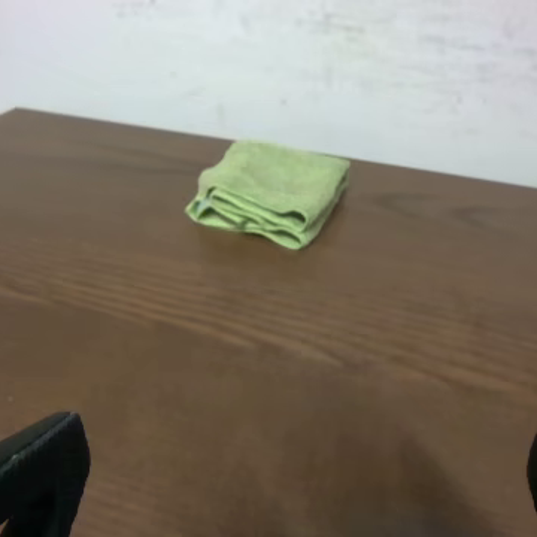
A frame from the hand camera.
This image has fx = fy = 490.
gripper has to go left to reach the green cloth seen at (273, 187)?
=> Yep.
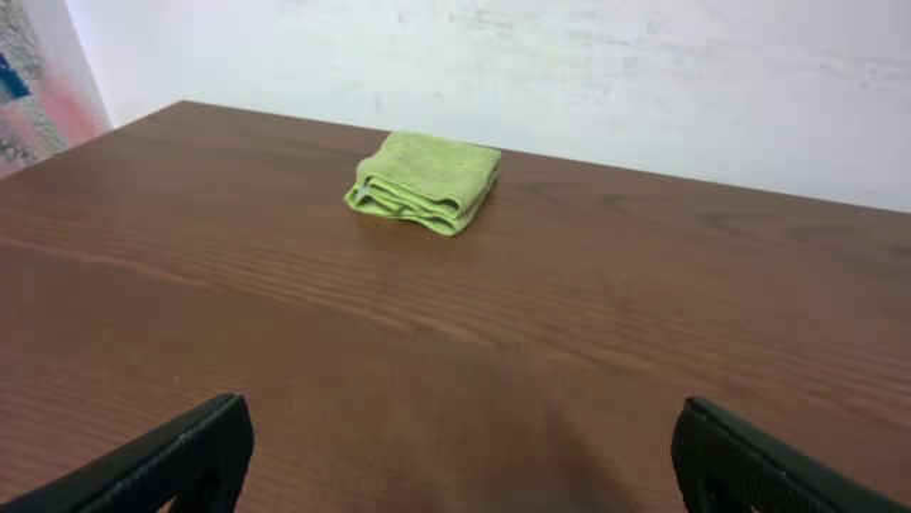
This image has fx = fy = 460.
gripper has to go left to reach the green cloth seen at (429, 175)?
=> Yep.
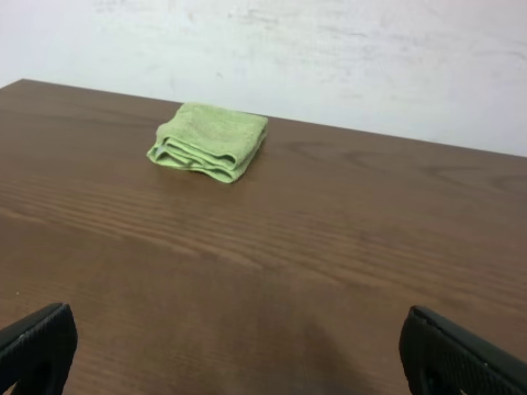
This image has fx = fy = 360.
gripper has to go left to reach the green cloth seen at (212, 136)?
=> Yep.
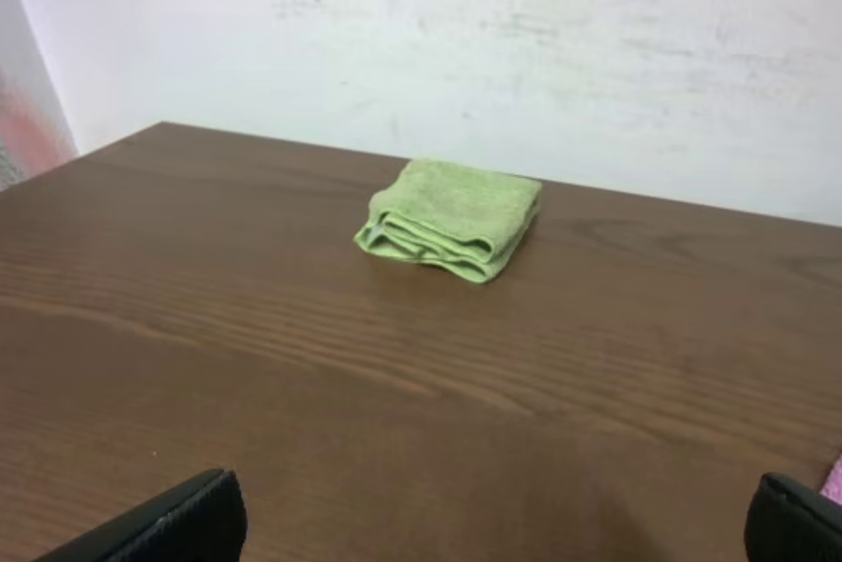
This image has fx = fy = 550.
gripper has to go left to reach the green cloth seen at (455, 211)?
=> Yep.
